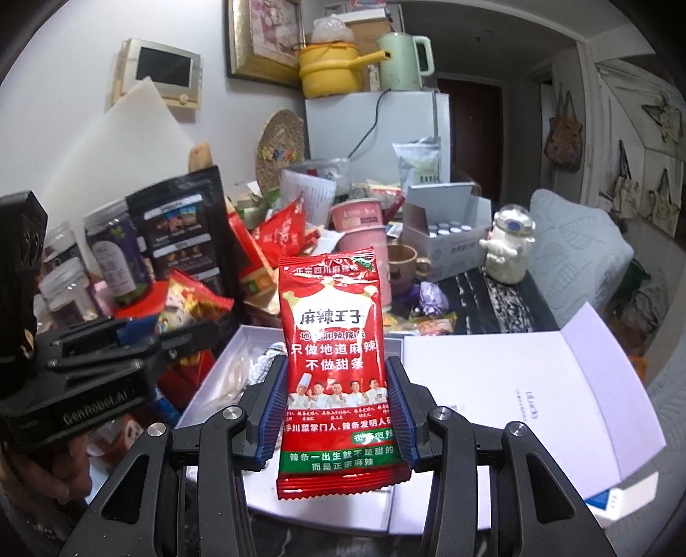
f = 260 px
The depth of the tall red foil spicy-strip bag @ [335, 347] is 122 mm.
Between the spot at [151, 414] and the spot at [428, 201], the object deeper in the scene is the spot at [428, 201].
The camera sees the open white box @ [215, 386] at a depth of 287 mm.
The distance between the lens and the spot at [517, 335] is 271 mm.
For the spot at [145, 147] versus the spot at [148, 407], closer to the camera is the spot at [148, 407].
